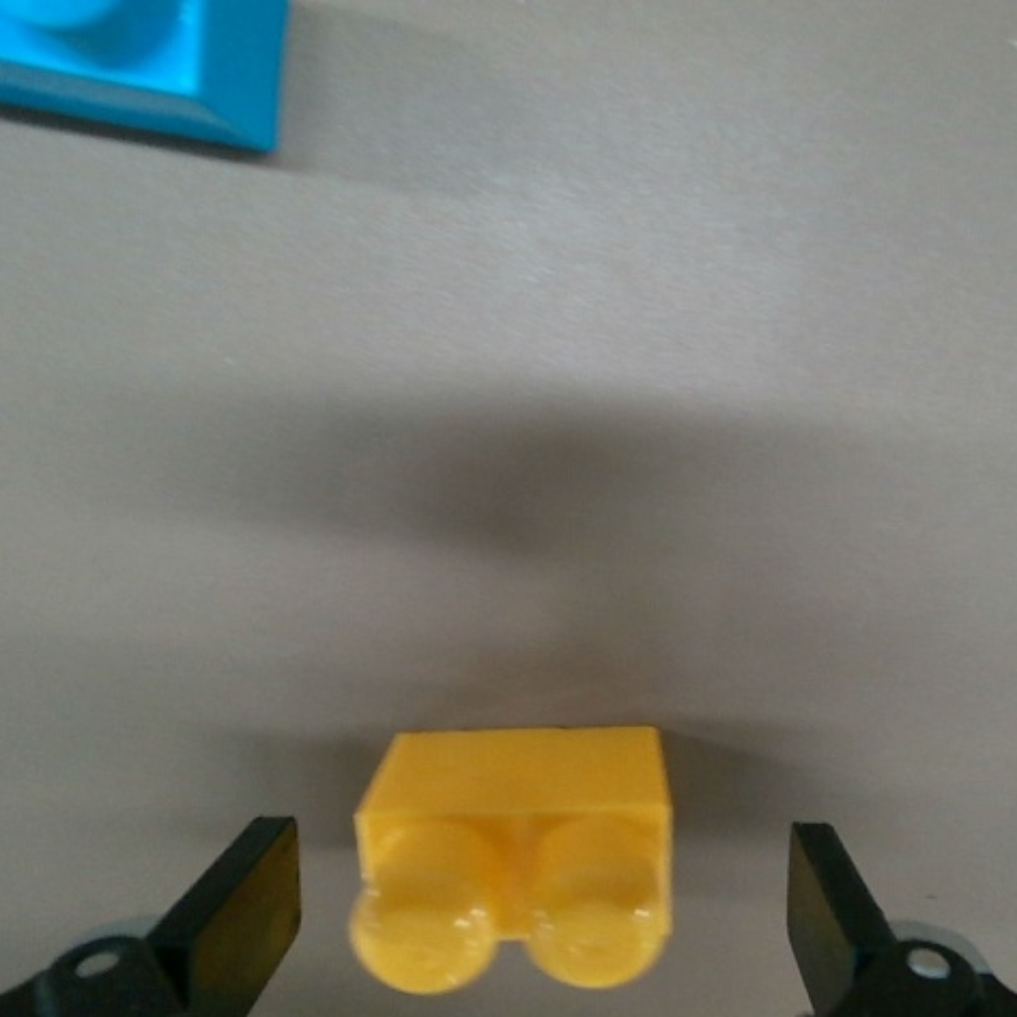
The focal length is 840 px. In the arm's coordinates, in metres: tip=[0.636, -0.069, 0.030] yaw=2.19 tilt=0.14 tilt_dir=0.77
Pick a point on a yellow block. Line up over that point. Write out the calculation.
Yellow block: pixel (519, 854)
Going straight down, the gripper lands at: (550, 799)
Error right in the image ≈ -0.008 m
Error up in the image ≈ -0.011 m
Image right, in the arm's axes = (cos(yaw), sin(yaw)) = (cos(2.19), sin(2.19)) = (-0.580, 0.814)
Image up, in the arm's axes = (-sin(yaw), cos(yaw)) = (-0.814, -0.580)
Move = error right · image right + error up · image up = -0.008 · (-0.580, 0.814) + (-0.011) · (-0.814, -0.580) = (0.014, 0.000) m
Target = tip + move = (0.636, -0.069) + (0.014, 0.000) = (0.650, -0.069) m
Distance to move = √(0.014² + 0.000²) = 0.014 m
Lined up already (within 0.02 m)? 0.014 < 0.02, so yes
